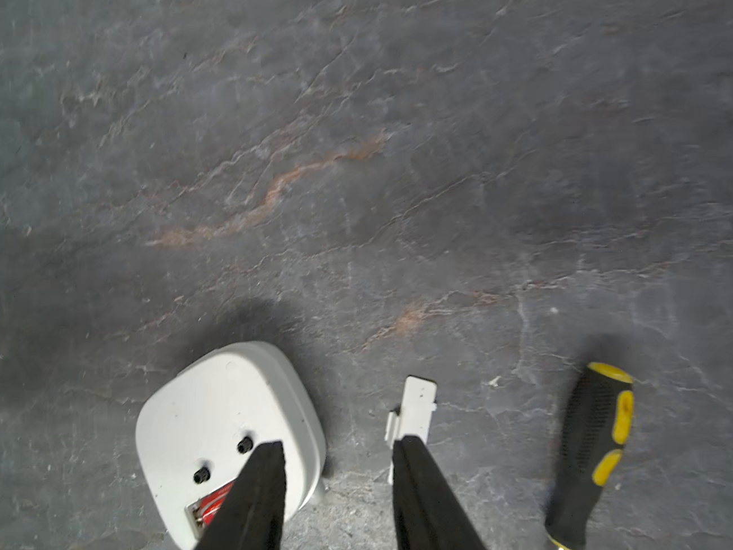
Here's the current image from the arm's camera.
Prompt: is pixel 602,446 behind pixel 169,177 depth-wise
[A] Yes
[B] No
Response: [B] No

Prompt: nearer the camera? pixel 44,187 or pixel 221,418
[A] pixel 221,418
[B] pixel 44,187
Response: [A] pixel 221,418

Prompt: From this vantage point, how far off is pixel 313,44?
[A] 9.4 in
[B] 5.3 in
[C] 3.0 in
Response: [A] 9.4 in

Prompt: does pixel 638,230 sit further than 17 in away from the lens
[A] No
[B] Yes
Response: [A] No

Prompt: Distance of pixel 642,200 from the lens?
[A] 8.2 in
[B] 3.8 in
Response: [A] 8.2 in

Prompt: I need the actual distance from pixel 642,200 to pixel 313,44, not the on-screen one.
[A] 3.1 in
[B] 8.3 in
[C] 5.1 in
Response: [B] 8.3 in

